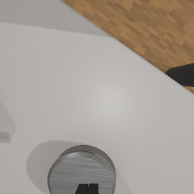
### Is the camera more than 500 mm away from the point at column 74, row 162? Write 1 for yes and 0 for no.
0

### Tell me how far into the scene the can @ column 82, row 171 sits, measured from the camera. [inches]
Roughly 9 in.

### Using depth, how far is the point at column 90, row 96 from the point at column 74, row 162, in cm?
Roughly 8 cm.

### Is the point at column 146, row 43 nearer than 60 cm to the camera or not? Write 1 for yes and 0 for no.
0

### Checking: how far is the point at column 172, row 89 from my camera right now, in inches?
Roughly 9 in.

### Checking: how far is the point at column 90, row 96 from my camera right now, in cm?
Roughly 25 cm.

